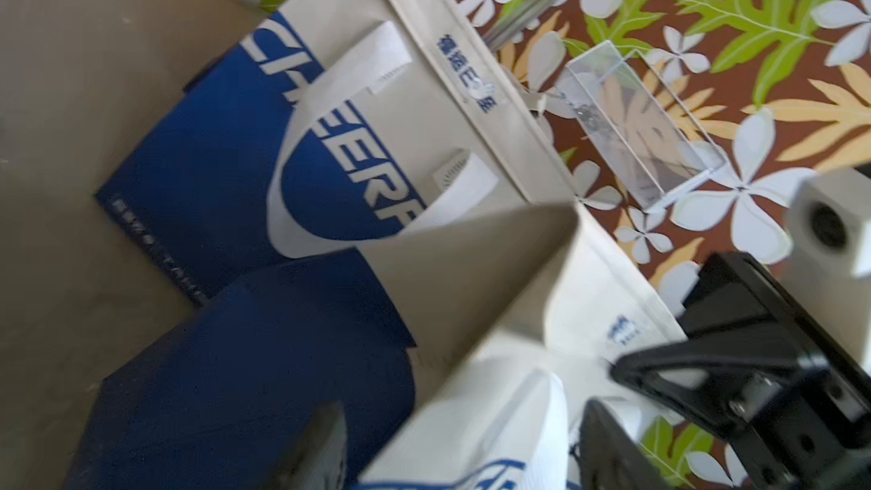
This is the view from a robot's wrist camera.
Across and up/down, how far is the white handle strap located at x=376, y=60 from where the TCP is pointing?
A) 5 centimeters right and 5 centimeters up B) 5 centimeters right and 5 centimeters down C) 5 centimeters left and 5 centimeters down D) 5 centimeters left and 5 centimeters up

D

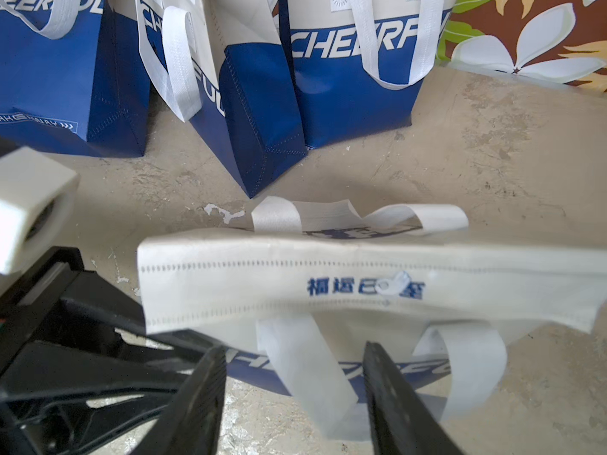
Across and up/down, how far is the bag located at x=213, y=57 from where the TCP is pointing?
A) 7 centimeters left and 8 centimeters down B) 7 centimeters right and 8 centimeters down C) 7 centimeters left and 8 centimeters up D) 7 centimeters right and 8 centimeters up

C

